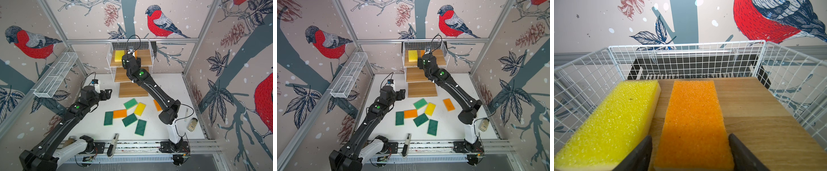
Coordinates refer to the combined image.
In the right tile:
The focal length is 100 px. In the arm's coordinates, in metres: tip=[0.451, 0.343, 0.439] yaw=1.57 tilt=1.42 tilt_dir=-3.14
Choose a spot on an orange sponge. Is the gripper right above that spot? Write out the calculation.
Orange sponge: at (694, 115)
Where the gripper would land: (689, 139)
Error right in the image ≈ 0.007 m
Error up in the image ≈ 0.025 m
Image right, in the arm's axes = (cos(yaw), sin(yaw)) = (cos(1.57), sin(1.57)) = (0.001, 1.000)
Image up, in the arm's axes = (-sin(yaw), cos(yaw)) = (-1.000, 0.001)
Move = error right × image right + error up × image up = 0.007 × (0.001, 1.000) + 0.025 × (-1.000, 0.001) = (-0.025, 0.007) m
Target = tip + move = (0.451, 0.343) + (-0.025, 0.007) = (0.426, 0.350) m
Distance to move = √((-0.025)² + 0.007²) = 0.026 m
Lined up (within 0.02 m)? 0.026 ≥ 0.02, so no
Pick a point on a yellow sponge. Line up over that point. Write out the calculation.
Yellow sponge: at (613, 121)
Where the gripper would land: (689, 139)
Error right in the image ≈ -0.086 m
Error up in the image ≈ 0.019 m
Image right, in the arm's axes = (cos(yaw), sin(yaw)) = (cos(1.57), sin(1.57)) = (0.001, 1.000)
Image up, in the arm's axes = (-sin(yaw), cos(yaw)) = (-1.000, 0.001)
Move = error right × image right + error up × image up = -0.086 × (0.001, 1.000) + 0.019 × (-1.000, 0.001) = (-0.019, -0.086) m
Target = tip + move = (0.451, 0.343) + (-0.019, -0.086) = (0.432, 0.257) m
Distance to move = √((-0.019)² + (-0.086)²) = 0.088 m
Lined up before moving (within 0.02 m)? 0.088 ≥ 0.02, so no
